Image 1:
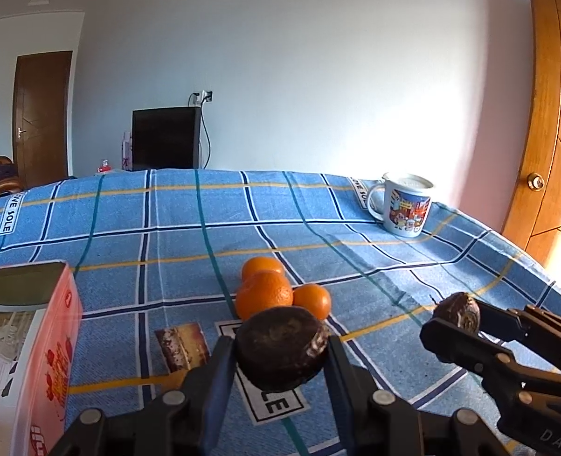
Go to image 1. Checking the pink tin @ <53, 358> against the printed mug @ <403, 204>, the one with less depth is the pink tin.
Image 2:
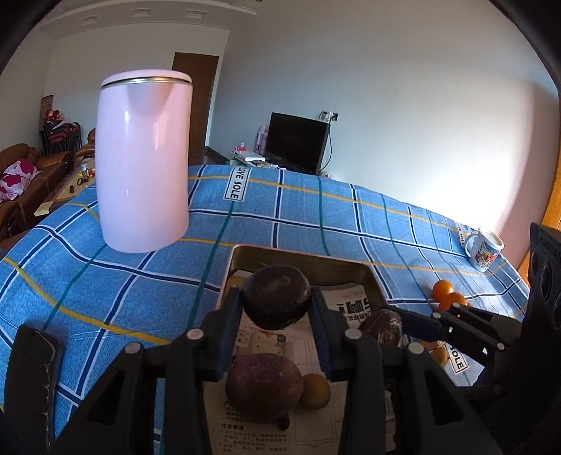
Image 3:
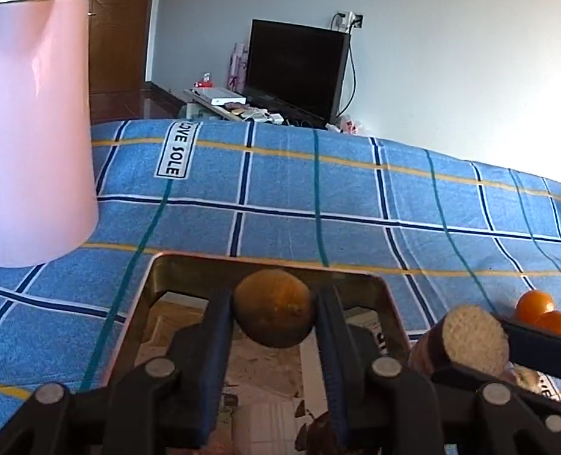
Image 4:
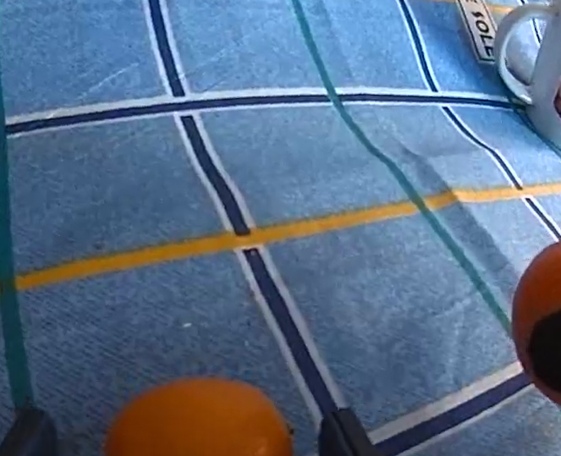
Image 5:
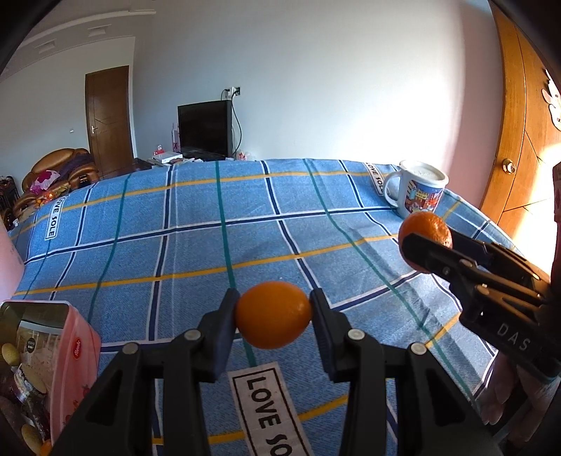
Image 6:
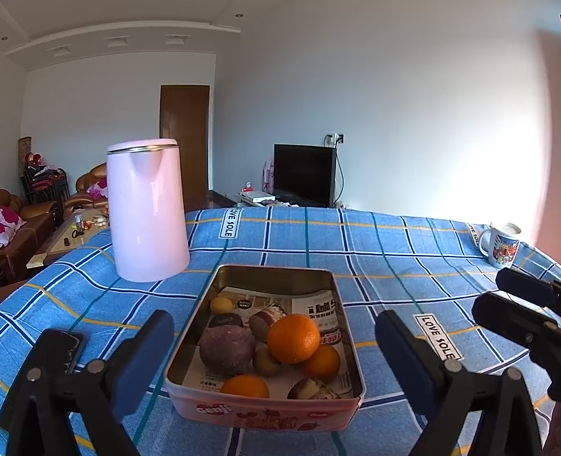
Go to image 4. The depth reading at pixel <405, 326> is 16 centimeters.
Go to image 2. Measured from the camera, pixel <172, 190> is 24 centimeters away.
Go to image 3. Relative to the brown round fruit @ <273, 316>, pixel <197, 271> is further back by 12 centimeters.
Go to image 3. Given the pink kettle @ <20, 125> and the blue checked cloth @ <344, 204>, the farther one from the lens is the blue checked cloth.
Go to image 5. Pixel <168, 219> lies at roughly 27 centimeters from the camera.
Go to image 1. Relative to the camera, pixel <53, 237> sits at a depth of 29 centimeters.
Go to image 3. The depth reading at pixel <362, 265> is 32 centimeters.
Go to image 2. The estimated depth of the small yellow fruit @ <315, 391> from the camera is 12 centimeters.
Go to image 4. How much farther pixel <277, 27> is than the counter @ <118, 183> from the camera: 8 centimeters.
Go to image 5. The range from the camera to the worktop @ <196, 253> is 23 centimeters.
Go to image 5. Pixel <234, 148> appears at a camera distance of 158 centimeters.
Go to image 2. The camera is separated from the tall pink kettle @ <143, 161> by 19 centimeters.
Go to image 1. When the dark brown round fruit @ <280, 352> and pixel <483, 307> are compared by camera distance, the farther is pixel <483, 307>.
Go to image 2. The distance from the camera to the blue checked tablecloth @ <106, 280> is 18 centimeters.
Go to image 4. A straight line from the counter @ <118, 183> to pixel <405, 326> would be 11 centimeters long.
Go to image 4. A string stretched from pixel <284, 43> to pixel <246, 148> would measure 8 centimeters.
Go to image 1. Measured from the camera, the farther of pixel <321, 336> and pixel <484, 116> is pixel <484, 116>.
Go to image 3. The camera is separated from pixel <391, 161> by 43 centimeters.
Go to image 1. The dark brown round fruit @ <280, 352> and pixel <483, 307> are 14 centimeters apart.
